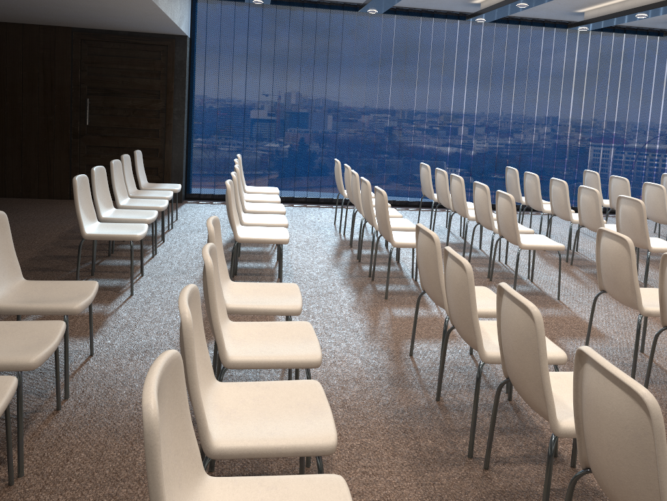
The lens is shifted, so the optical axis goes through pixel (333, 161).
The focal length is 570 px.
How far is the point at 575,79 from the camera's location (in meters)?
9.37

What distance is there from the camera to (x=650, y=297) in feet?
12.1

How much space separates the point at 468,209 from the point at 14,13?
595cm

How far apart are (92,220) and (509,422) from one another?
3528 mm

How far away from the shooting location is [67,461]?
242 centimetres

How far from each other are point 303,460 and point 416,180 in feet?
23.2

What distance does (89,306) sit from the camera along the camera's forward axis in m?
3.37

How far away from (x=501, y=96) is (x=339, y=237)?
166 inches

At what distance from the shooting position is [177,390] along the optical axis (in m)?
1.55

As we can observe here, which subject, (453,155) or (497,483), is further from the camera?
(453,155)

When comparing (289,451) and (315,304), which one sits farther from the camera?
(315,304)

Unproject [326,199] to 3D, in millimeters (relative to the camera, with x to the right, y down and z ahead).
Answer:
(-118, 596, 9027)

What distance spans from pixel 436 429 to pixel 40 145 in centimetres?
724

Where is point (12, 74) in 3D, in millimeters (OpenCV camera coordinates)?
(-4488, -1222, 7986)

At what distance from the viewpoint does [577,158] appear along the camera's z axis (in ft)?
31.9

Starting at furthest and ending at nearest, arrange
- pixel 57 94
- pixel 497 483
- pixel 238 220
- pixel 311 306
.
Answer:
pixel 57 94, pixel 238 220, pixel 311 306, pixel 497 483

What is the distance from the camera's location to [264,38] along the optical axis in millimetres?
8631

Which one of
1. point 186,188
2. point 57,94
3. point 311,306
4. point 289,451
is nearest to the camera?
point 289,451

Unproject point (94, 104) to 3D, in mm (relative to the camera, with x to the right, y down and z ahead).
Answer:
(-3444, -835, 8213)

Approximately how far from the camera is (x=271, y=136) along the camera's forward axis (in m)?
8.80

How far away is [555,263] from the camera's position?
20.4 ft

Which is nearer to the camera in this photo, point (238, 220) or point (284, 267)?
point (238, 220)

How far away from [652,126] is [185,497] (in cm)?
1012
